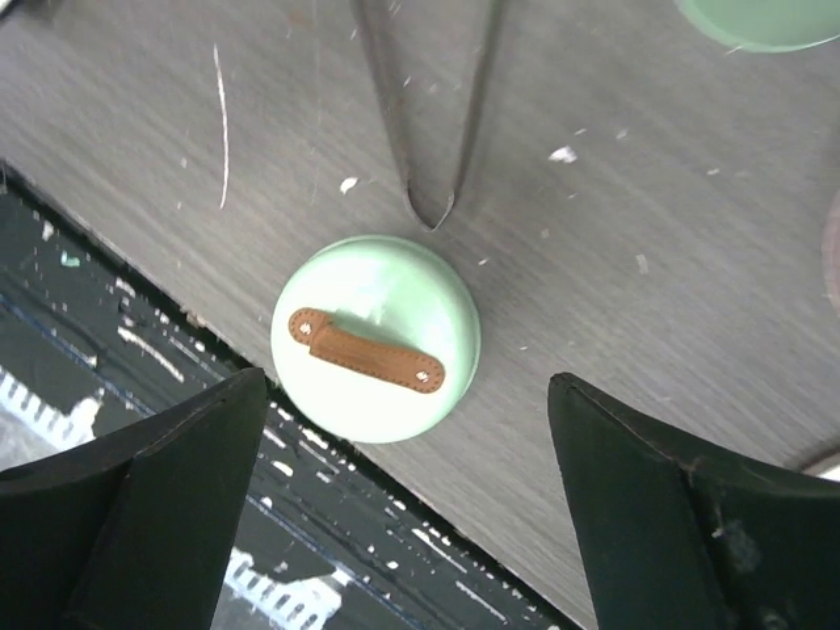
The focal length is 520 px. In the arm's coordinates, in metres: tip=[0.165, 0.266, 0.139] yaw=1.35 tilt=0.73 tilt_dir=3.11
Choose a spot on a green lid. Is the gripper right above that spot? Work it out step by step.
Green lid: pixel (395, 305)
Where the gripper would land: (444, 324)
Offset right in the picture ≈ -0.024 m
Offset up in the picture ≈ 0.009 m
Picture right, in the arm's axes = (cos(yaw), sin(yaw)) = (cos(1.35), sin(1.35)) = (0.219, 0.976)
Picture up, in the arm's axes = (-sin(yaw), cos(yaw)) = (-0.976, 0.219)
Move = offset right * picture right + offset up * picture up = -0.024 * (0.219, 0.976) + 0.009 * (-0.976, 0.219) = (-0.014, -0.021) m
Target = tip + move = (0.165, 0.266) + (-0.014, -0.021) = (0.151, 0.245) m
Length of the move = sqrt((-0.014)^2 + (-0.021)^2) = 0.025 m
Lined up (within 0.02 m)? 0.025 >= 0.02, so no
